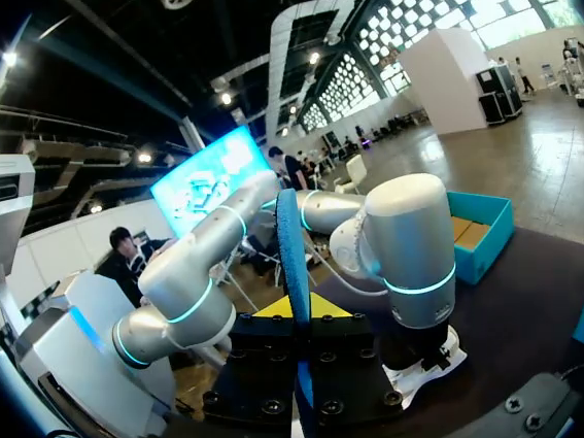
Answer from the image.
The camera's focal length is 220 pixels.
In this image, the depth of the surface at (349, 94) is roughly 655.0 cm.
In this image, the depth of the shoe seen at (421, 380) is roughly 28.0 cm.
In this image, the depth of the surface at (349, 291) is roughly 86.1 cm.
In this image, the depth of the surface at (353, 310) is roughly 74.3 cm.
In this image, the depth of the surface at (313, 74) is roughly 647.1 cm.
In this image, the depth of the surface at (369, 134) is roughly 686.8 cm.
